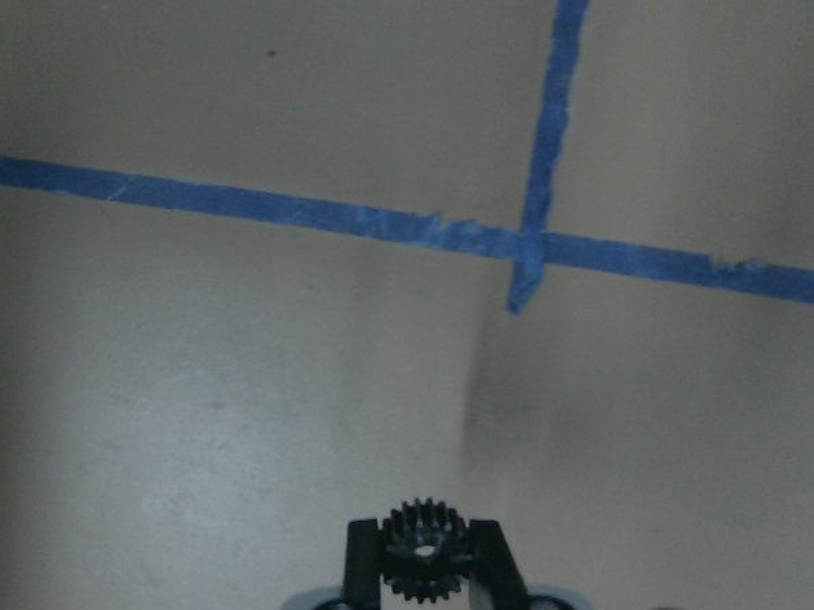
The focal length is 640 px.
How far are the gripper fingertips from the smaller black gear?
1.0 cm

